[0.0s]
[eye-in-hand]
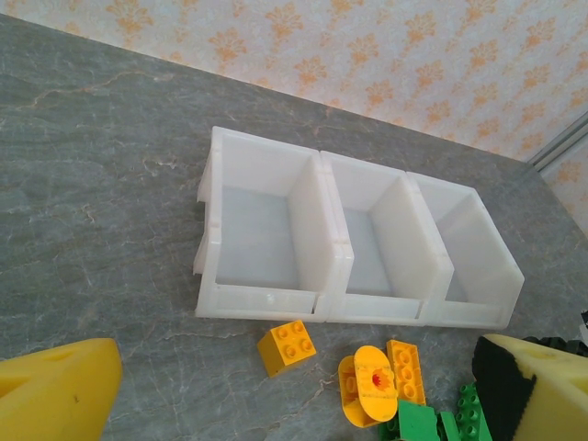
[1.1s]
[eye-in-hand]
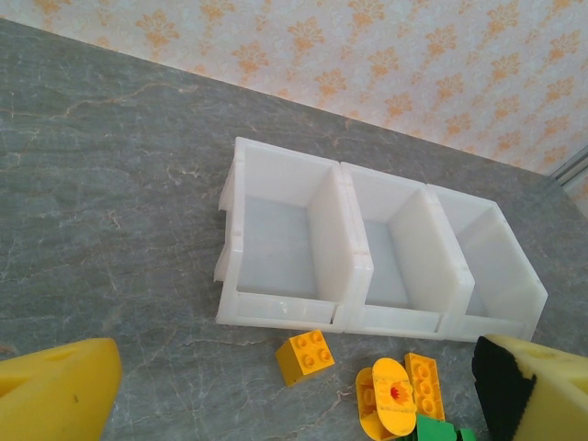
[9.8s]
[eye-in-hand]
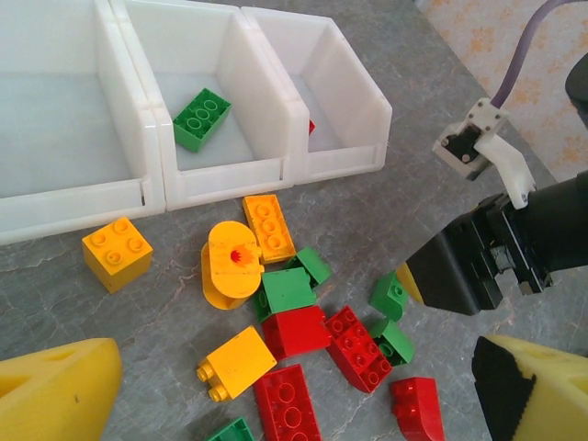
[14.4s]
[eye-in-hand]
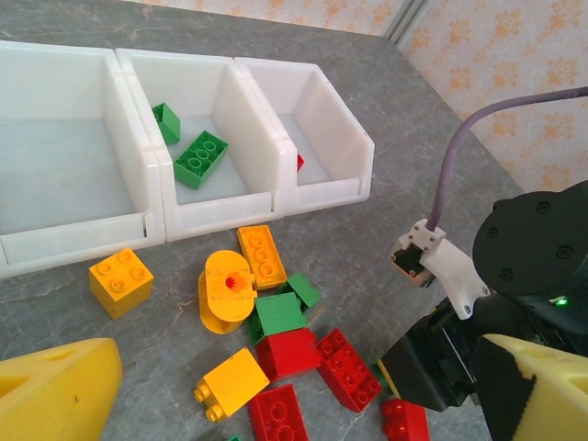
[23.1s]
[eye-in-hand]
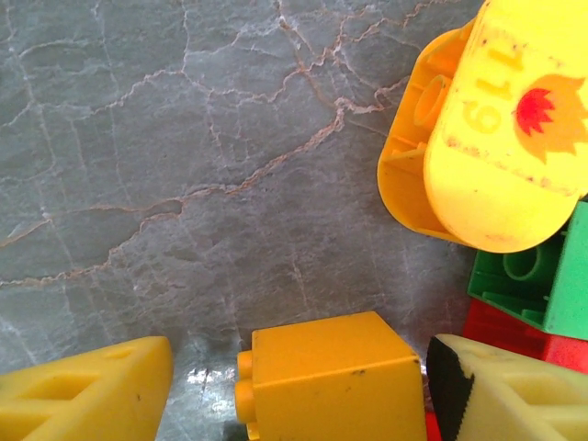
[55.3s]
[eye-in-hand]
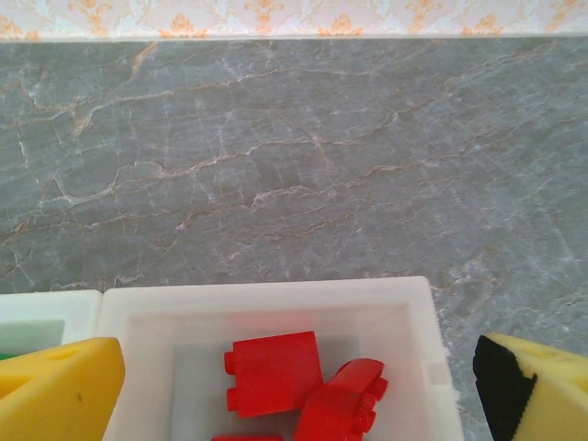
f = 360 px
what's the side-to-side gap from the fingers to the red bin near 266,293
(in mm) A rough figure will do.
10 mm left
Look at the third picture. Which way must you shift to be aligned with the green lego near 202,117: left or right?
Left
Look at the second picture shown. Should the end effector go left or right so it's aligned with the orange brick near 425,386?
Right
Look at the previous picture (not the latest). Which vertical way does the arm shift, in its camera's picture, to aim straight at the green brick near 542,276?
Up
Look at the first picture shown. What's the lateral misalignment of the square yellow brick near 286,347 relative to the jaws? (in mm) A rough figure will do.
6 mm left
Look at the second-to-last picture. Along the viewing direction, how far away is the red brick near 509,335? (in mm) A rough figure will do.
Roughly 96 mm
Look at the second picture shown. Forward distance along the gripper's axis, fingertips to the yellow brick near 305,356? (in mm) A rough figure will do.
Roughly 150 mm
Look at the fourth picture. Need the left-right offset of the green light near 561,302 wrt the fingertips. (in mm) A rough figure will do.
125 mm right
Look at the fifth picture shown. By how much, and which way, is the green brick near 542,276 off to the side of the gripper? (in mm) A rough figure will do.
65 mm right
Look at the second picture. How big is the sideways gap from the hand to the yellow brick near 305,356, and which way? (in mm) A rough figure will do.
10 mm right
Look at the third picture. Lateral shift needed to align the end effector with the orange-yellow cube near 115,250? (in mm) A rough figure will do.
115 mm left
